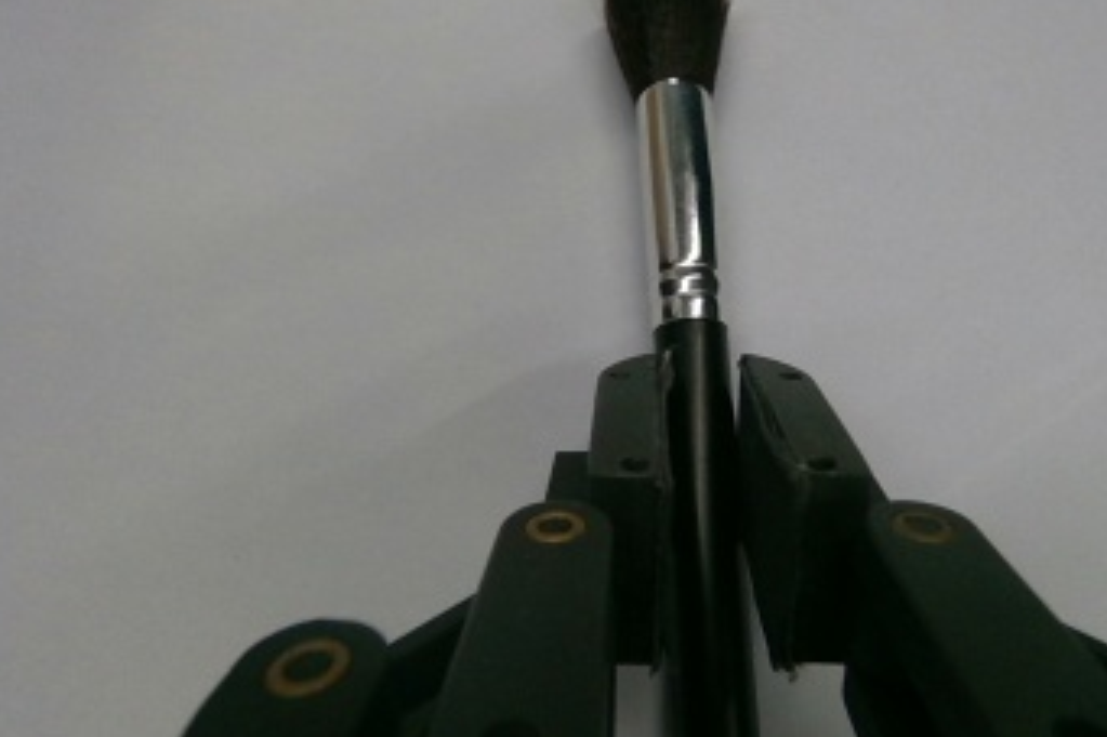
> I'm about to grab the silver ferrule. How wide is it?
1.0 cm
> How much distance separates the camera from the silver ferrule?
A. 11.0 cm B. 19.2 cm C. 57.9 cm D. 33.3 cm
A
